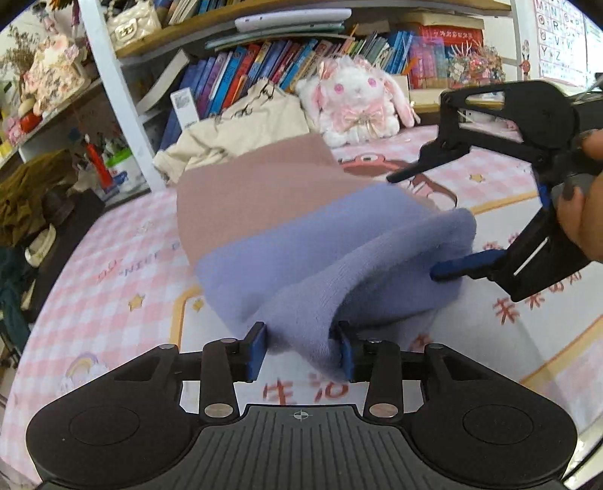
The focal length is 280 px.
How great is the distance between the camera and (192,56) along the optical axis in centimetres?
47.1

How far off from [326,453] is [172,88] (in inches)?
27.25

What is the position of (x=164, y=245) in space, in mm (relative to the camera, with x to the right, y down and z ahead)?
(-201, -22, 377)

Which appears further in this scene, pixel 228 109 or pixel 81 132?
pixel 81 132

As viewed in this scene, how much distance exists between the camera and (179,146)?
0.480m

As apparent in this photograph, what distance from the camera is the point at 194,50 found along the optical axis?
47.2 centimetres

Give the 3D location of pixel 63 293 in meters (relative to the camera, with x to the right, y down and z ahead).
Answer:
(-0.415, 0.057, 0.356)

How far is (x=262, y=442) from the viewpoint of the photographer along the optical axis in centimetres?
5.0

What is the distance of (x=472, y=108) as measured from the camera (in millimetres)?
125

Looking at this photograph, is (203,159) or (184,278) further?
(203,159)

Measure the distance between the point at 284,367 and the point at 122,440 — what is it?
17.2 cm

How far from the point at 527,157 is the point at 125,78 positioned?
0.680 meters

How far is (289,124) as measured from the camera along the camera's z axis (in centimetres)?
48.0

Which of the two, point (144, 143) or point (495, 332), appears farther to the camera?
point (144, 143)

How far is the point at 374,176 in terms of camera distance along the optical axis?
39.3 cm

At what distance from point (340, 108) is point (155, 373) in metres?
0.502

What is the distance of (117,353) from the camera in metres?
0.245
